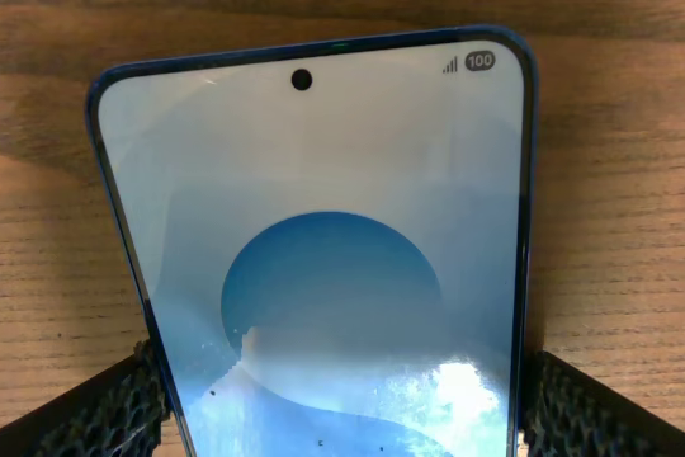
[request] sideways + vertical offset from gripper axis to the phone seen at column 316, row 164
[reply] Left by 4 millimetres; up by 51 millimetres.
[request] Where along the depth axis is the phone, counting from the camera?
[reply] 72 millimetres.
